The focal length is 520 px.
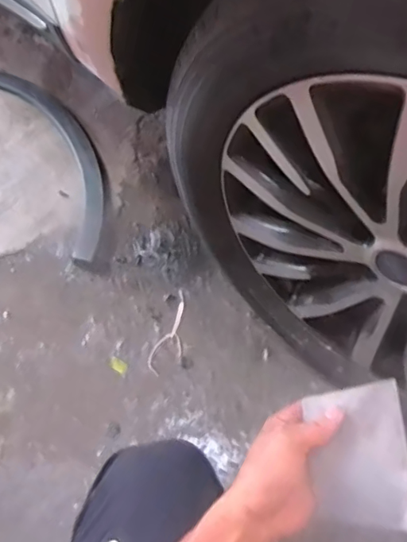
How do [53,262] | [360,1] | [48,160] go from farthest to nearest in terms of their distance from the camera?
1. [48,160]
2. [53,262]
3. [360,1]

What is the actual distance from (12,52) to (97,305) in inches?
28.29

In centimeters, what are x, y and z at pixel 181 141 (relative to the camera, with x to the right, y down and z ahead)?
(-2.8, -16.8, 65.9)

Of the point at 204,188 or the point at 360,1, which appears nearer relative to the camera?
the point at 360,1

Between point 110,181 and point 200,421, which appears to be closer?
point 200,421

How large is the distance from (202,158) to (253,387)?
0.399 metres

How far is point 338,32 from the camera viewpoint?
1.342 feet

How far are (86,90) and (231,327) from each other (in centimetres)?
64.4

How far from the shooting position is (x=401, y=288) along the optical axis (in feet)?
2.018

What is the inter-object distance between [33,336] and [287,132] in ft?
1.892

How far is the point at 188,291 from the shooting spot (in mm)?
953

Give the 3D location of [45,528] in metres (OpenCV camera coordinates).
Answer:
(-0.223, 0.359, 0.767)

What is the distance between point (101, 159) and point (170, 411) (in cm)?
53.7

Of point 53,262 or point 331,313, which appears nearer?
point 331,313

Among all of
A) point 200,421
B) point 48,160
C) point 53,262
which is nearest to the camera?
point 200,421

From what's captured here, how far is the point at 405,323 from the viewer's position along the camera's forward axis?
0.676 m

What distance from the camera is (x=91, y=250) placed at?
0.975 metres

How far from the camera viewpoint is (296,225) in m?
0.676

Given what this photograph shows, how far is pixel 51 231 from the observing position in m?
1.008

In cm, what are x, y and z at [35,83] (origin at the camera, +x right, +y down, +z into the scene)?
(-40.2, -45.1, 121.2)

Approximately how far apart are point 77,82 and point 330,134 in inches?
33.00

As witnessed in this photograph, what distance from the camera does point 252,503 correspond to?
1.526ft

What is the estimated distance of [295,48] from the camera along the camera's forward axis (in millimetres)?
441
